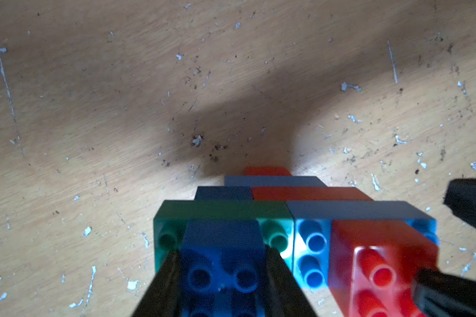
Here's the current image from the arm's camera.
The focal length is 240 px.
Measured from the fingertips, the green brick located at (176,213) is 0.024 m away.
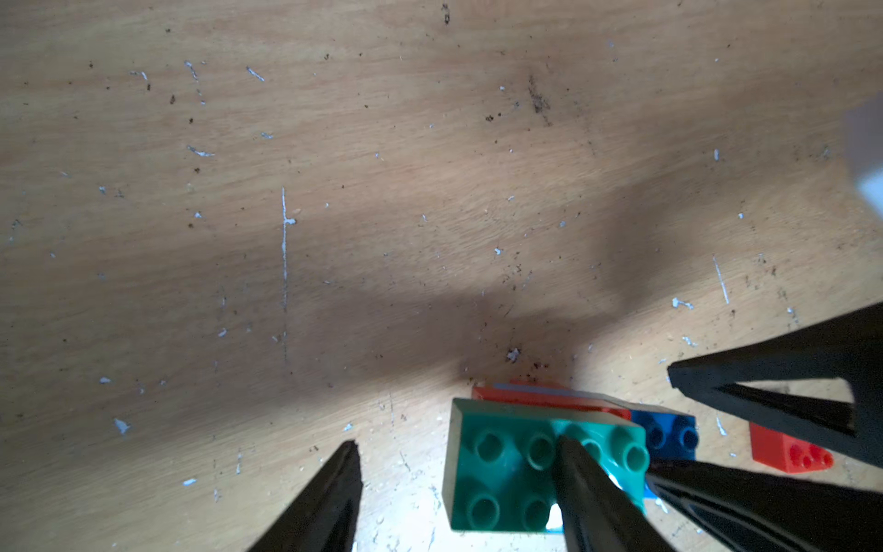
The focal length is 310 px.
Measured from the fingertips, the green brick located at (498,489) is 0.017 m away.
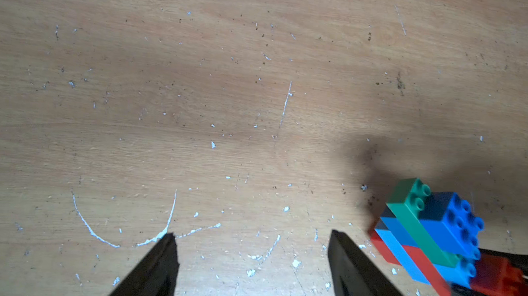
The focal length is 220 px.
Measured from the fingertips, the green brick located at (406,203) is 0.163 m away.
